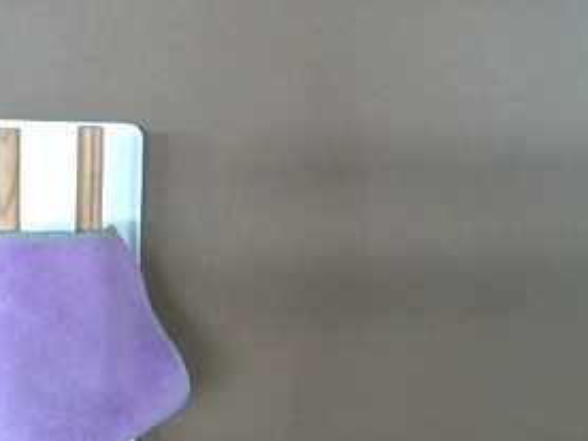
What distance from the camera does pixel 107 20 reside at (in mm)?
530

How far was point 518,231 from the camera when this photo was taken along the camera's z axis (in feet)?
1.94

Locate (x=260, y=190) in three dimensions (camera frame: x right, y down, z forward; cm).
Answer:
(-2.3, -2.1, 56.1)

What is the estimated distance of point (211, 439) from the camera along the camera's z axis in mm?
580

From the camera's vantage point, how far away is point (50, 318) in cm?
42.6

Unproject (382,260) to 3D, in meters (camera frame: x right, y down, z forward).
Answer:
(0.059, 0.027, 0.580)

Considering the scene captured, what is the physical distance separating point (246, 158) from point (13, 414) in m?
0.23

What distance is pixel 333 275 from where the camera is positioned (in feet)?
1.89

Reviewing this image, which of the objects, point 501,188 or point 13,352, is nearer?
point 13,352

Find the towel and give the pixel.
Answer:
(45, 376)

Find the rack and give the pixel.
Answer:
(111, 145)

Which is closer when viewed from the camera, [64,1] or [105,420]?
[105,420]

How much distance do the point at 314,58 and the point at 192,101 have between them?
86mm

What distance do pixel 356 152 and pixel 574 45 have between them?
0.539 ft

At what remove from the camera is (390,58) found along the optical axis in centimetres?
56.2

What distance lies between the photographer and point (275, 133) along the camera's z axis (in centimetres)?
55.7

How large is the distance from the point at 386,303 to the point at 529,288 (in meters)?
0.10

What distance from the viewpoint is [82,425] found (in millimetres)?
442

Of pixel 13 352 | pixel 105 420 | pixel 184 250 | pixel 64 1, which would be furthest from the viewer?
pixel 184 250
